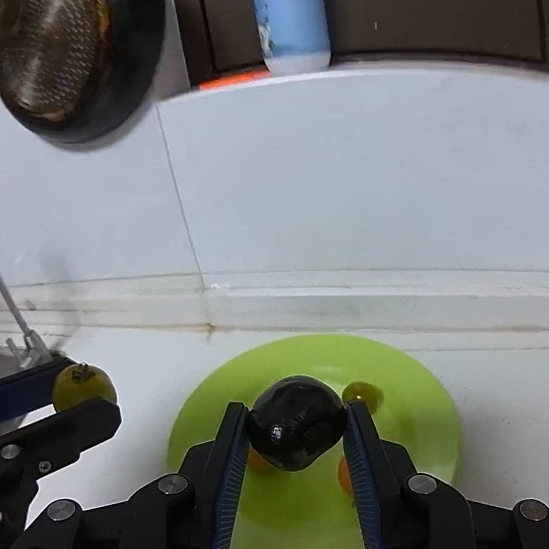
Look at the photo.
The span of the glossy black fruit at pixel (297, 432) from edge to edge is 31 mm.
